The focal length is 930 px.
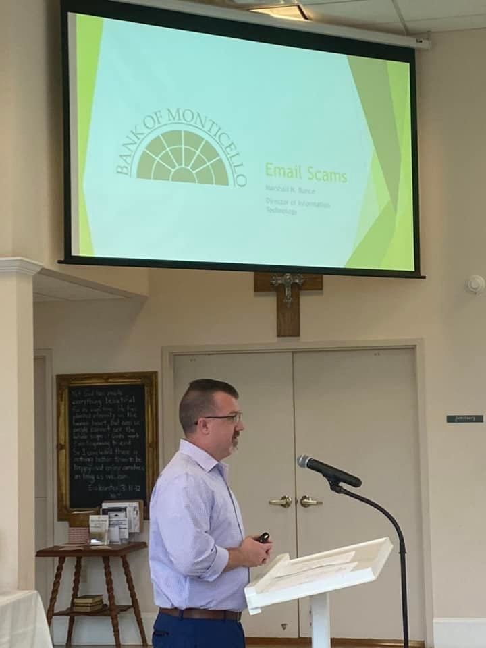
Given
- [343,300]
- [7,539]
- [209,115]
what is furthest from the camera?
[343,300]

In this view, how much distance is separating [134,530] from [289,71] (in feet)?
10.4

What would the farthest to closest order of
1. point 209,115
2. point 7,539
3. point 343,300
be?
1. point 343,300
2. point 209,115
3. point 7,539

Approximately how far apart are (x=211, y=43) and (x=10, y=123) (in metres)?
1.41

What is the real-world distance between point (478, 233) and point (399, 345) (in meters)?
0.89

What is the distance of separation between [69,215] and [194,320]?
5.80ft

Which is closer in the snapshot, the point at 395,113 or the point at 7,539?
the point at 7,539

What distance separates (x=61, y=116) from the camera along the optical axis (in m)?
5.08

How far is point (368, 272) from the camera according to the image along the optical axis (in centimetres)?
565

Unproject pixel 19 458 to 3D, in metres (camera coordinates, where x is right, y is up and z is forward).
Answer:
(-1.08, -0.65, 4.45)

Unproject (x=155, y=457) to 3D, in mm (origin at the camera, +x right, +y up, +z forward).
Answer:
(-603, -920, 6395)

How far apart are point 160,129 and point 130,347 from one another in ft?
6.12

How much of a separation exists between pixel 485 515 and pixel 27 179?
3542 mm

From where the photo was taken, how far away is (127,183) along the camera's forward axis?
5074 millimetres

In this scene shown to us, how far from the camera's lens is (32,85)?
4.77 meters

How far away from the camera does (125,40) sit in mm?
5125

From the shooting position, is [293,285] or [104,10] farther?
[293,285]

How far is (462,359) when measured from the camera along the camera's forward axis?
6078 millimetres

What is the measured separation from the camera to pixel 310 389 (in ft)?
20.9

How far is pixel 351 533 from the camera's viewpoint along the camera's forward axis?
6215 mm

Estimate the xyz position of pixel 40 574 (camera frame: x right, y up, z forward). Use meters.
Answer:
(-1.43, -1.77, 6.54)

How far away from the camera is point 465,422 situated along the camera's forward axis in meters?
6.03

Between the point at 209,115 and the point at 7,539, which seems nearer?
the point at 7,539
